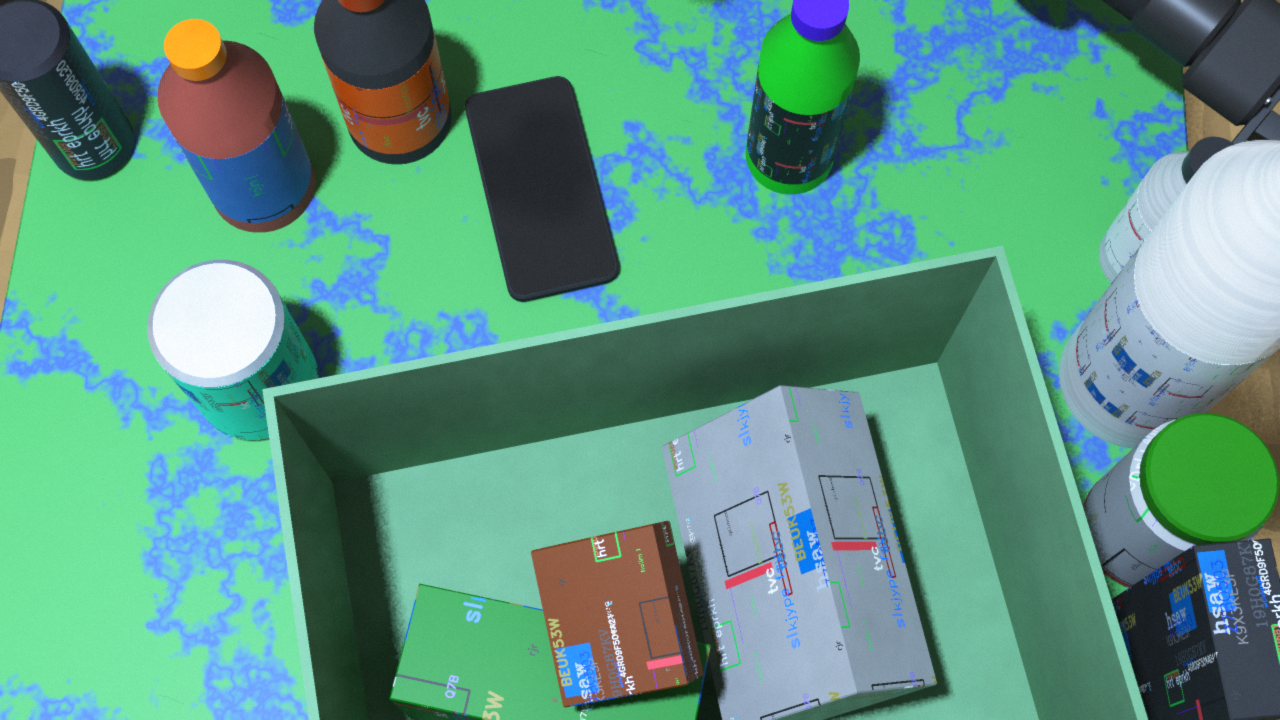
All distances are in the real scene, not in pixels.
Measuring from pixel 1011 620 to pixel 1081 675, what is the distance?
0.111m

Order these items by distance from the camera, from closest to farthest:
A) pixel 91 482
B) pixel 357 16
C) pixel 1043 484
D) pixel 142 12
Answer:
1. pixel 1043 484
2. pixel 357 16
3. pixel 91 482
4. pixel 142 12

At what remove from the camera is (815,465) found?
84.6cm

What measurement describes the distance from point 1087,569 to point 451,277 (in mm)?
428

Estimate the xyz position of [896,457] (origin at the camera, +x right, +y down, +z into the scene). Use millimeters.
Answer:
(153, 58, 959)

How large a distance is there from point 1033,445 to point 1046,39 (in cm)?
35.2

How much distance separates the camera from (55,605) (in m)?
0.930

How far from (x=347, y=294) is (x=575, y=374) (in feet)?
0.674

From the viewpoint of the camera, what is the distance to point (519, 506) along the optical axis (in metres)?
0.948

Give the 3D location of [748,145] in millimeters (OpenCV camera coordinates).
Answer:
(68, -134, 1005)

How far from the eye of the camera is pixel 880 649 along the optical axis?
825 millimetres

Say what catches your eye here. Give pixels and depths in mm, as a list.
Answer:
- box (504, 667): 830 mm

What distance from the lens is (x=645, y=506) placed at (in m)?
0.949

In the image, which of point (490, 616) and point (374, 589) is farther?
point (374, 589)

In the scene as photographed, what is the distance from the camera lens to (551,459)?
37.70 inches

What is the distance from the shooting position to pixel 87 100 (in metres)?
0.944

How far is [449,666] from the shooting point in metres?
0.830
